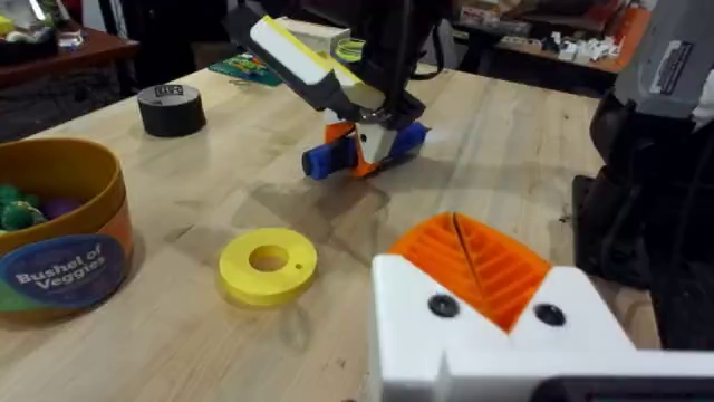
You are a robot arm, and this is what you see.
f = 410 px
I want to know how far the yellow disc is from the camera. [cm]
About 38.4 centimetres

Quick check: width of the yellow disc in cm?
About 8.4 centimetres

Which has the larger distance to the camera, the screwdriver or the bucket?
The screwdriver

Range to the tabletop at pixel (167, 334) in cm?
About 31.9 centimetres

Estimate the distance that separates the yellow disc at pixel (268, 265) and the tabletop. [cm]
About 10.2 centimetres

